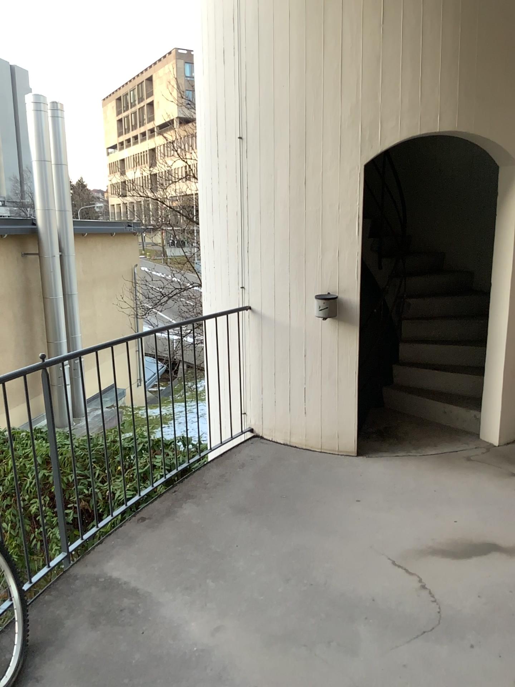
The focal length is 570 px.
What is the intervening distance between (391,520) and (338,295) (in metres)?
1.50

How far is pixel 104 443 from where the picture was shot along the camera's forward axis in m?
3.06

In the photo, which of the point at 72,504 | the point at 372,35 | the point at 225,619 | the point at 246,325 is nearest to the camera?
the point at 225,619

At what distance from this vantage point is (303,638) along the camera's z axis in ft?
7.35

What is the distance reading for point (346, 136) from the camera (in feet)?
12.0

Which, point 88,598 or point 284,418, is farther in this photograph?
point 284,418

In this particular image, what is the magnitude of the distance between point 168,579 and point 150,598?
15 cm

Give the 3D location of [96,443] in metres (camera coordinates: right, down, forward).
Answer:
(-0.84, 0.56, 3.00)

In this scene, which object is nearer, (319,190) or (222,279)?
(319,190)

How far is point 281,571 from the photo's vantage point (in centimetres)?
268

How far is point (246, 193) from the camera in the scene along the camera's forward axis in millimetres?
4129

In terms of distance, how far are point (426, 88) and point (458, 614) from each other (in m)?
2.97

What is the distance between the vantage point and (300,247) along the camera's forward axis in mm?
3922

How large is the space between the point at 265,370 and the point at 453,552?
1.87m

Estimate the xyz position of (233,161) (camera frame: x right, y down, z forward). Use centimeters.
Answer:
(-17, -129, 419)

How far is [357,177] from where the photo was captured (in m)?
3.68

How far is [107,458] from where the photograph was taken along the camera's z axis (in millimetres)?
3092

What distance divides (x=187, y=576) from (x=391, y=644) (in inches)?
37.3

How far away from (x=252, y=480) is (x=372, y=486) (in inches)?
30.0

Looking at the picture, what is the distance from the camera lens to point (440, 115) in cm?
359

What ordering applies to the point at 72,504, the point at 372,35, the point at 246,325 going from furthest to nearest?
the point at 246,325, the point at 372,35, the point at 72,504

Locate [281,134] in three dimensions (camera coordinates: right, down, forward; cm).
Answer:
(17, -136, 384)

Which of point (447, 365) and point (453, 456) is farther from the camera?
point (447, 365)
